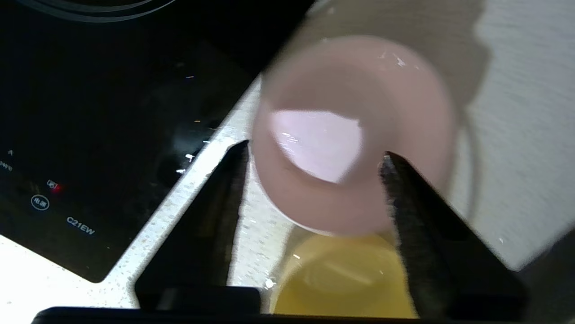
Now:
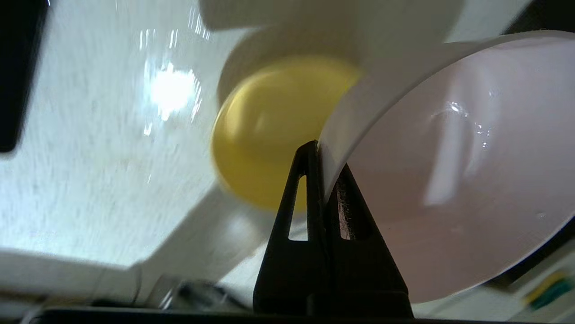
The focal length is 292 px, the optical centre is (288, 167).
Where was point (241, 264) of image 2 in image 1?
out of view
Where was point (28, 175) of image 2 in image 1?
[102, 298]
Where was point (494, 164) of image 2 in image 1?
out of view
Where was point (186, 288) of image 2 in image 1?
out of view
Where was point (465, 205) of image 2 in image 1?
out of view
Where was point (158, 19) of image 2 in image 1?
[245, 204]
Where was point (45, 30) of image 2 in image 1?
[160, 202]
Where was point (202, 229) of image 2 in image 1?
out of view
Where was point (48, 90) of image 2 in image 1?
[145, 240]
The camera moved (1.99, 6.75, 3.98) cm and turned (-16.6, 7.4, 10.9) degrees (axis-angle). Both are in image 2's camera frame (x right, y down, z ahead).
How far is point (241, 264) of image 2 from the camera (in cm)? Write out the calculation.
Same point in image 1: out of view, so can't triangulate
Estimated depth ≈ 34.0 cm
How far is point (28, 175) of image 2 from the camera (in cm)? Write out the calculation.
Same point in image 1: (102, 298)
Lens distortion: small
Corrected for the turn = (102, 298) rotated by (16.6, -7.4, -10.9) degrees = (88, 248)
Disparity in y = 248 - 175 = 73 px
Pixels from centre = 248 - 167 = 81 px
Depth = (focal length × move down - pixels from centre × move ahead) / disparity = (292 × 6.75 - 81 × 3.98) / 73 = (1971 - 322.38) / 73 = 1648.62 / 73 = 22.6 cm
